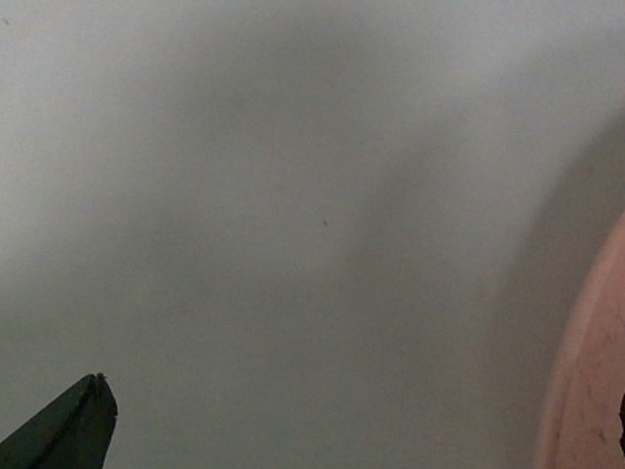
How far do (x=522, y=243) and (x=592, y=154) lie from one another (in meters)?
0.031

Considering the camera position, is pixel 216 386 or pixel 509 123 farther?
pixel 509 123

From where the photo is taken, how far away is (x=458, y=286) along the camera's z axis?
0.469 feet

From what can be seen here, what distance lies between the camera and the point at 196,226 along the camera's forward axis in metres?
0.143

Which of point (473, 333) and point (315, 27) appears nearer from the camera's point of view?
point (473, 333)

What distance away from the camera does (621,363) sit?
127 mm

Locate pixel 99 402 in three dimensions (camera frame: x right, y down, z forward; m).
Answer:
(-0.033, 0.026, 0.095)

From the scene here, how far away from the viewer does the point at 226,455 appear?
5.03 inches

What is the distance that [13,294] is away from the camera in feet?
0.442

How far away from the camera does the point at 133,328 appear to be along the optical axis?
0.134 meters

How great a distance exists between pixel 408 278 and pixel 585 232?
4.4cm

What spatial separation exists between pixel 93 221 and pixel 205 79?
0.147ft

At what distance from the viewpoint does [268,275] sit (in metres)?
0.140

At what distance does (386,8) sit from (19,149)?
0.324ft

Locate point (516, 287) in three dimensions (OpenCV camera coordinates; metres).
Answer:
(0.046, 0.012, 0.144)

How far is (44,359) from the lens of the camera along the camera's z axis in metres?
0.131

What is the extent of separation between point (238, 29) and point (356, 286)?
0.073 m

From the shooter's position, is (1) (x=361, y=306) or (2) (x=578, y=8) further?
(2) (x=578, y=8)

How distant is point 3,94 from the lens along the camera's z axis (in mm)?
150

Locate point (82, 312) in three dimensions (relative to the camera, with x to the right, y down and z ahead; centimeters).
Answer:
(-5.0, 1.7, 13.4)
